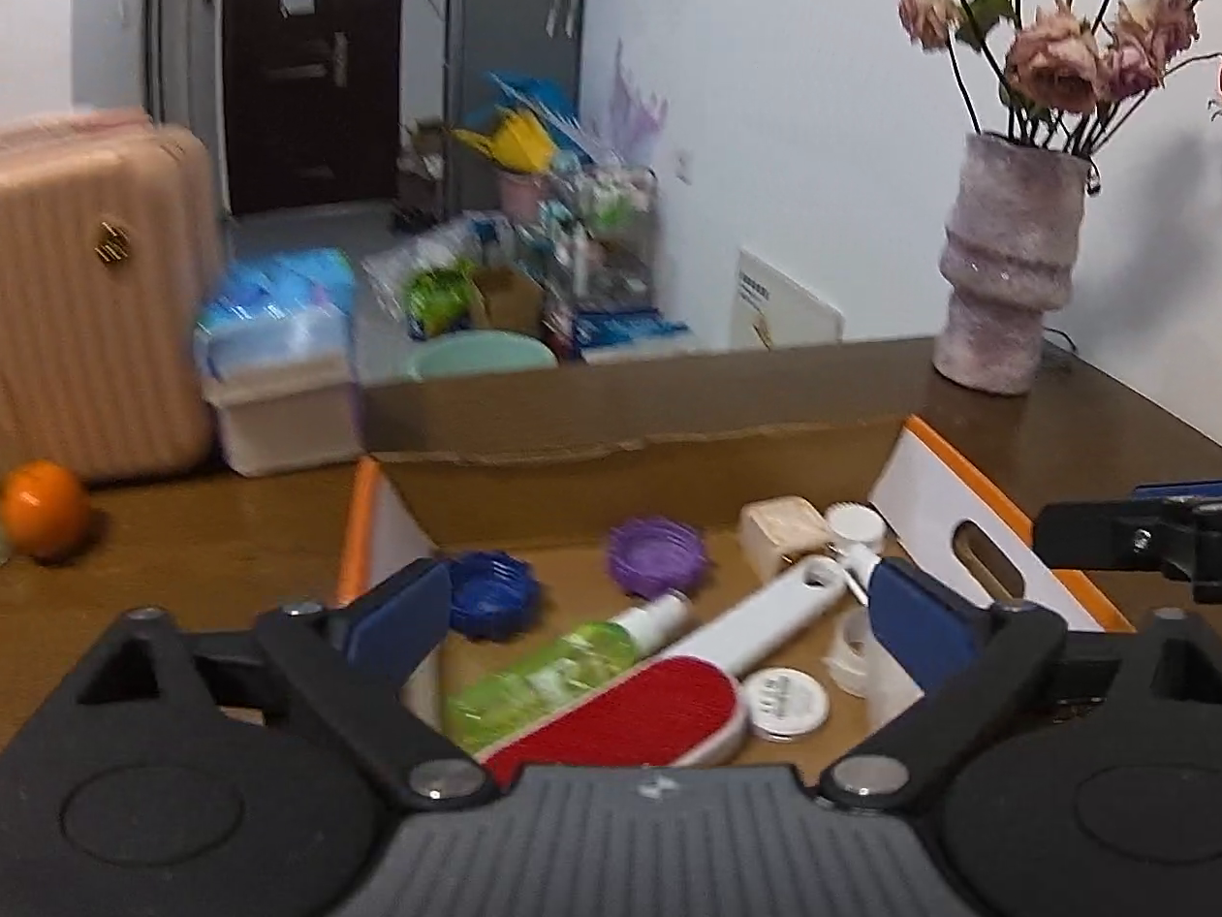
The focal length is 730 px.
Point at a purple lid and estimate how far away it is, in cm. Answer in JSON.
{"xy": [656, 553], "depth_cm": 37.9}
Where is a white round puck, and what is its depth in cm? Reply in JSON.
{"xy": [786, 702], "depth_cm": 30.4}
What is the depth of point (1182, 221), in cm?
59.9
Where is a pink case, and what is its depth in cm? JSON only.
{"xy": [64, 251], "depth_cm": 32.4}
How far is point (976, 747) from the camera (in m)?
0.066
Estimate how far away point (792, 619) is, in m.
0.338
